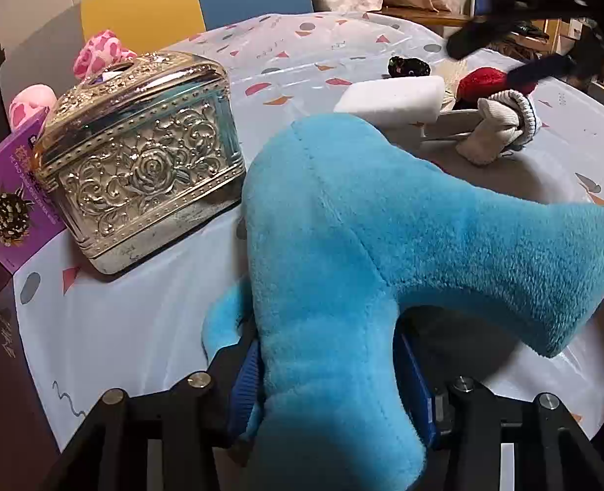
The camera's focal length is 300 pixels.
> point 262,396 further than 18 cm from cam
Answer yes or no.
No
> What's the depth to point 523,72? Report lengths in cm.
15.4 cm
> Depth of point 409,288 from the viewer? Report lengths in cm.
8.4 cm
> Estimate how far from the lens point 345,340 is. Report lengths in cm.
7.7 cm
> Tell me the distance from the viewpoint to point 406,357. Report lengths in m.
0.087 m
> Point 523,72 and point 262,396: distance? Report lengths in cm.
26.2 cm
